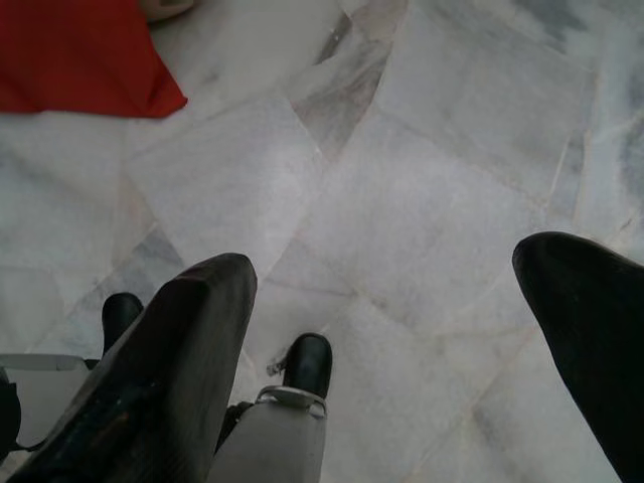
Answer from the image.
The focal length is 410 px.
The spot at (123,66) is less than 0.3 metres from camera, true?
No
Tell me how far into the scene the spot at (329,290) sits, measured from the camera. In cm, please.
Depth: 65.6 centimetres.
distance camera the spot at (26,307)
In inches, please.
Its depth is about 27.1 inches.
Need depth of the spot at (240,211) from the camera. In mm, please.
675 millimetres.
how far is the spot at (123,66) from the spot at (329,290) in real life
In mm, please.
My estimate is 449 millimetres.
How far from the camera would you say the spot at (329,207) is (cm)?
Somewhere near 66.6 centimetres.
